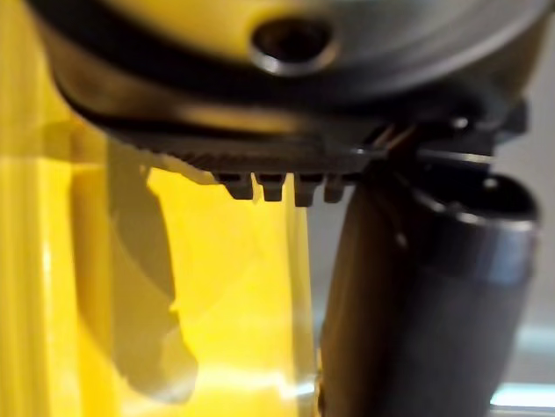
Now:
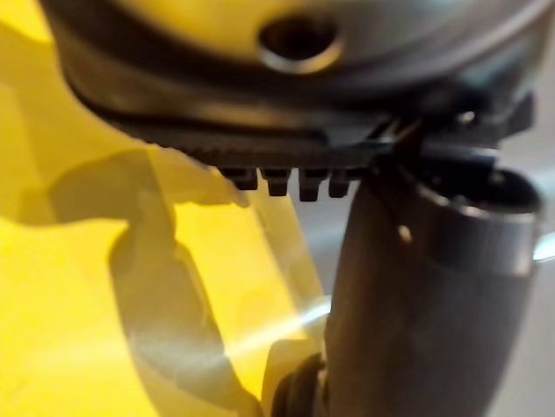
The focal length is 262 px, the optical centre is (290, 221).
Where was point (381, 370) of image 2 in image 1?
on the gripper
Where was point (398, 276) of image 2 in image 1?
on the gripper
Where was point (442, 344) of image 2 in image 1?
on the gripper
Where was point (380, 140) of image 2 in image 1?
on the gripper
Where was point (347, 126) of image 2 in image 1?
on the gripper
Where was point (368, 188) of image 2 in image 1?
on the gripper
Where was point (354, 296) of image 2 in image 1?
on the gripper
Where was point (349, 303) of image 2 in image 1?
on the gripper
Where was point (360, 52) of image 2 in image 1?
on the gripper
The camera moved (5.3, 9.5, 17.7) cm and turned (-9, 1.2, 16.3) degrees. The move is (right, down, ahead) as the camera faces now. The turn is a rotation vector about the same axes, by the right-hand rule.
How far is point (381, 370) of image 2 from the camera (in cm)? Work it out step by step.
Same point in image 1: it moves with the camera, so can't triangulate
Depth by eye ≈ 5.9 cm
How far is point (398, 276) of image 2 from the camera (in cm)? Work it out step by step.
Same point in image 1: it moves with the camera, so can't triangulate
Depth by eye ≈ 5.2 cm
